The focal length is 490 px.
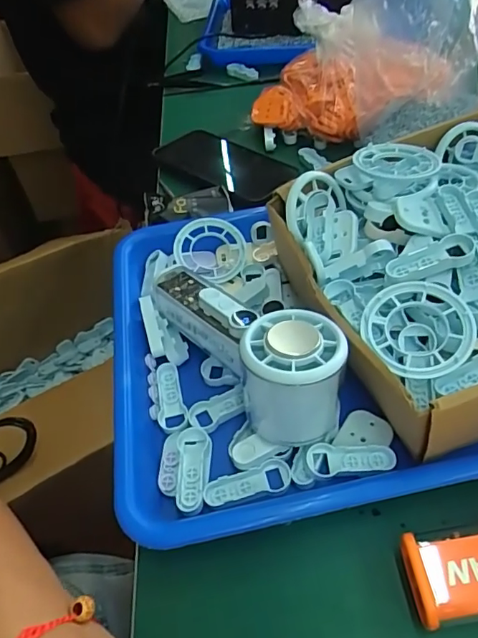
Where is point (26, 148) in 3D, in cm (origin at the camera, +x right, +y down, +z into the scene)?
(-50.0, -40.3, 115.9)

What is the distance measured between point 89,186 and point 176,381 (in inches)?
39.84

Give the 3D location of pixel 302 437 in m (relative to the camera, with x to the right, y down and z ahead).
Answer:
(0.036, 0.067, 0.280)

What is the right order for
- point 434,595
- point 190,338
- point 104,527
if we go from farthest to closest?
1. point 104,527
2. point 190,338
3. point 434,595

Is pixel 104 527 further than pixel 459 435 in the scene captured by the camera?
Yes

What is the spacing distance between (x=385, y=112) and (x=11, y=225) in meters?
1.22

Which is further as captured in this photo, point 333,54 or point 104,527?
point 104,527

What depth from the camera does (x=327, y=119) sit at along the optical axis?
0.47 meters

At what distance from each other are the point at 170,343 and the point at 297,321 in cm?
10.6

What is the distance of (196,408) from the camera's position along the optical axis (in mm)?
321

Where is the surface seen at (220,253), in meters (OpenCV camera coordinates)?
(-0.015, -0.054, 0.405)

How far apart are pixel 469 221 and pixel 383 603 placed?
21.4 centimetres

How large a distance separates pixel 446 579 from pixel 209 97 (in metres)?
0.57

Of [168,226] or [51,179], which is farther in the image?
[51,179]

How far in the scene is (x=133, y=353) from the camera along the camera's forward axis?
1.144 feet

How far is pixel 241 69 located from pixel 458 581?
22.98 inches

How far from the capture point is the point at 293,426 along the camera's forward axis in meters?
0.29

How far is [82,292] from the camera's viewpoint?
0.79 metres

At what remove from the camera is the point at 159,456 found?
1.000 ft

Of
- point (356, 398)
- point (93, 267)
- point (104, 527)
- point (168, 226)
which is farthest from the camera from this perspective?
point (93, 267)

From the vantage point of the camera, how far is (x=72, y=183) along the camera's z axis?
4.033 feet

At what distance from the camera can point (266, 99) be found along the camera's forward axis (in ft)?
1.66

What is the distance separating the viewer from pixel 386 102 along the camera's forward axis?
451 mm
